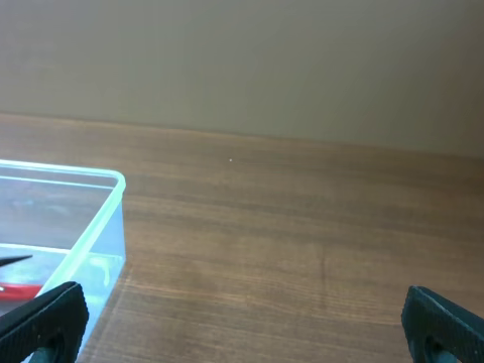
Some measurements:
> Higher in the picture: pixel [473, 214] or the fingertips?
Pixel [473, 214].
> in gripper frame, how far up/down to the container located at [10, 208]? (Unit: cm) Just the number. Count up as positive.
-8.7
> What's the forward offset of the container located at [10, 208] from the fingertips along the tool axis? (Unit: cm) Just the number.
20.7
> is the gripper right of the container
Yes.
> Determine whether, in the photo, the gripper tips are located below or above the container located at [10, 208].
Below.
